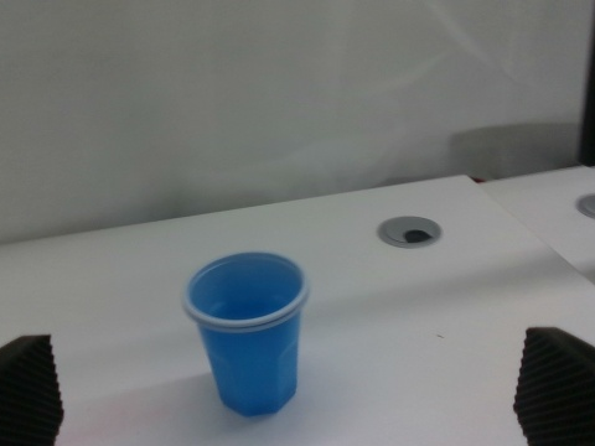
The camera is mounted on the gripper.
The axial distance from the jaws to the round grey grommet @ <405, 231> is 39 centimeters.
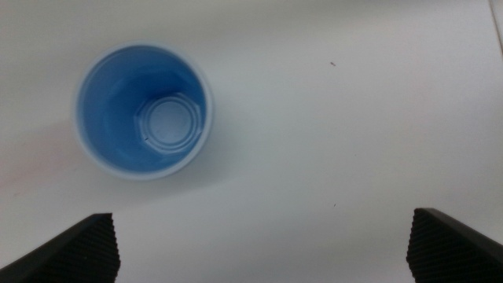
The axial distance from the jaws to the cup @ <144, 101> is 14 centimeters.
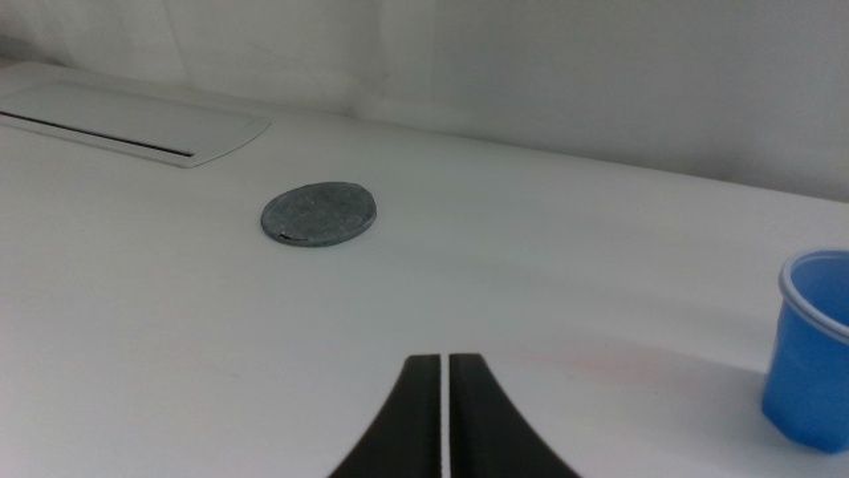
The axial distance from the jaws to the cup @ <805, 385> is 14 centimeters.
